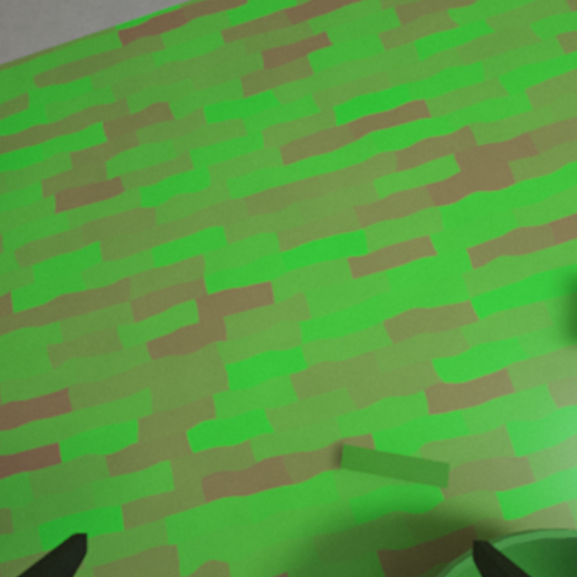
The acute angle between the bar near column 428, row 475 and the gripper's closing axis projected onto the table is 9 deg.
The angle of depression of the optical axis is 71 deg.
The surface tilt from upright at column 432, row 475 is 90 deg.
